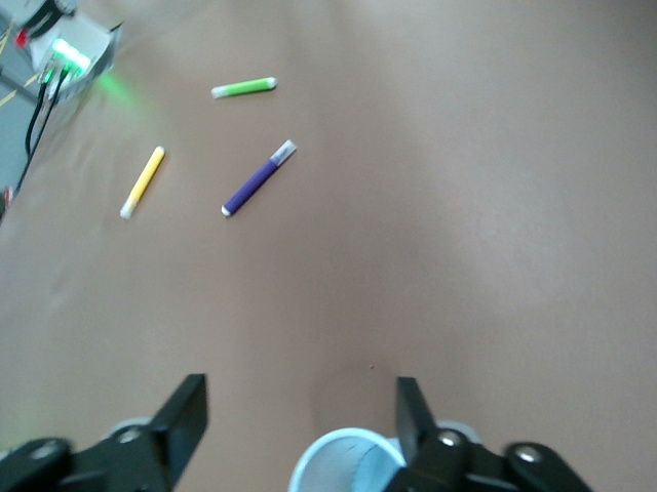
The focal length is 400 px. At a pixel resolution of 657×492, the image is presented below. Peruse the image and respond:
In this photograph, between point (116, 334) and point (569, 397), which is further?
point (116, 334)

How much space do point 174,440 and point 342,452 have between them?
0.640 ft

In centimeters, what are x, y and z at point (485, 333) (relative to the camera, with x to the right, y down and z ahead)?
(13.0, 7.3, 33.4)

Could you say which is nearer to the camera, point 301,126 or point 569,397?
point 569,397

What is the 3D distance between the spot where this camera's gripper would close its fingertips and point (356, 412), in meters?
0.215

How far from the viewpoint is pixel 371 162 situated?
1.529 ft

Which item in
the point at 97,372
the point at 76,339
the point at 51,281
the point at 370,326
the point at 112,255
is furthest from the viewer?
the point at 51,281

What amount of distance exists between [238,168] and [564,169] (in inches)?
16.16

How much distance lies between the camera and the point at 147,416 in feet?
1.534

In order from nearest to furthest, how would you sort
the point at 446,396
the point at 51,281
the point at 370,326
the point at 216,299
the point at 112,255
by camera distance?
1. the point at 446,396
2. the point at 370,326
3. the point at 216,299
4. the point at 112,255
5. the point at 51,281

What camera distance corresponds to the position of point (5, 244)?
83.7cm

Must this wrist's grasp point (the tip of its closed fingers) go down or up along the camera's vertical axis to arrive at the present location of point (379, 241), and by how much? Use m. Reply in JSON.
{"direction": "up", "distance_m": 0.066}

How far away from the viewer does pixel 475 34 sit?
0.472 metres

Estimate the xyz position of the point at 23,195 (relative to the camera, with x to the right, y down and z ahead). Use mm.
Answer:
(-704, -120, 899)

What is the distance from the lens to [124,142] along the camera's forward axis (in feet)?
2.535

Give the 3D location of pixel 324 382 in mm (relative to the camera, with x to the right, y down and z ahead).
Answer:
(-6, 130, 382)

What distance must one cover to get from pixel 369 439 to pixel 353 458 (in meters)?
0.062

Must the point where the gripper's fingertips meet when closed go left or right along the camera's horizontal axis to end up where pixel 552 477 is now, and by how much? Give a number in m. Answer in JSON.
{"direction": "right", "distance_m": 0.063}

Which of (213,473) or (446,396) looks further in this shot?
(213,473)

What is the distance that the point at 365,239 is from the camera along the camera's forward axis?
1.397 ft

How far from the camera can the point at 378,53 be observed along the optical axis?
537 mm

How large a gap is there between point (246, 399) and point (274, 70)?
19.51 inches

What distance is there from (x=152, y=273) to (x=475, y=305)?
0.445m

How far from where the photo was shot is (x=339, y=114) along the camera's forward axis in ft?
1.722

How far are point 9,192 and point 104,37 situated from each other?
45.1 centimetres

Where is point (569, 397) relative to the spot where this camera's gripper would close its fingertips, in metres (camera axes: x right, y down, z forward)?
(0.186, 0.051, 0.126)

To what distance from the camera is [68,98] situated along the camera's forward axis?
101.5 centimetres
